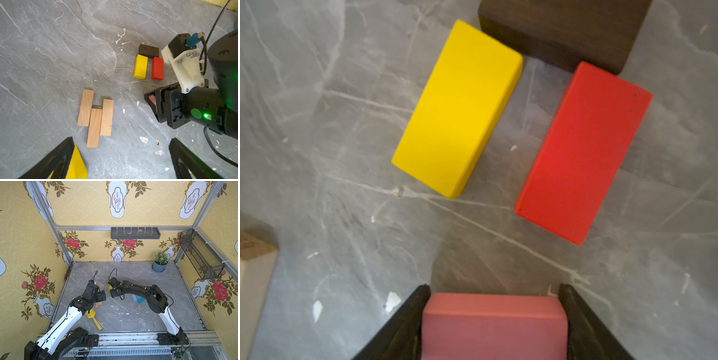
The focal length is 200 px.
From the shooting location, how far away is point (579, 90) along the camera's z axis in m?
0.07

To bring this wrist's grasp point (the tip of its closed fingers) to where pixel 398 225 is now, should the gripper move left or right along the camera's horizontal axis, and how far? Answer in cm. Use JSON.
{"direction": "left", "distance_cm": 4.3}

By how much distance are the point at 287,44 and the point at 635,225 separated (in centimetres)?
17.2

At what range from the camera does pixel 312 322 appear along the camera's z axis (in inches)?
4.18

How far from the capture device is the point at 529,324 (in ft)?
0.23

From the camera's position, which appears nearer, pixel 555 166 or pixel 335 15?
pixel 555 166

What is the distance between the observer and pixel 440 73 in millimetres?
73

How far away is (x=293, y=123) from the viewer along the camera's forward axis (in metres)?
0.10

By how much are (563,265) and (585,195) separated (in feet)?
0.11

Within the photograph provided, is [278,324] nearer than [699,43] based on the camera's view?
No

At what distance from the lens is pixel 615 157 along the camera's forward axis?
0.223 ft

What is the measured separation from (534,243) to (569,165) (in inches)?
1.43

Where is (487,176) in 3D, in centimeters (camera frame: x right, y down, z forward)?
(0.4, -0.1, 8.9)

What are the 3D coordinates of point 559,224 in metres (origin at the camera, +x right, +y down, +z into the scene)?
(0.029, 0.015, 0.072)

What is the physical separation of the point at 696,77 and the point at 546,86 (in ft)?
0.19

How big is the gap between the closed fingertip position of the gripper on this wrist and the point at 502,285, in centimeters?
0.9

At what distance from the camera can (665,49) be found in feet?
0.25

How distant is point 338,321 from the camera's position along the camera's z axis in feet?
0.34

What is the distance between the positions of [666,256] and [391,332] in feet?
0.36

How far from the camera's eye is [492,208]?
0.294 ft

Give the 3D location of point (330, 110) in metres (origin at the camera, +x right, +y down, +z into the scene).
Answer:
(-0.068, -0.030, 0.097)

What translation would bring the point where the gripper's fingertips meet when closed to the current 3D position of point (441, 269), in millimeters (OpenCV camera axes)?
(-23, -12, 0)

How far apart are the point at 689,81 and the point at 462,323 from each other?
123 mm

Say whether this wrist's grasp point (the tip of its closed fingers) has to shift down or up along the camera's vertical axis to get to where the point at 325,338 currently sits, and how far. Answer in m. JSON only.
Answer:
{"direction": "down", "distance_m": 0.023}
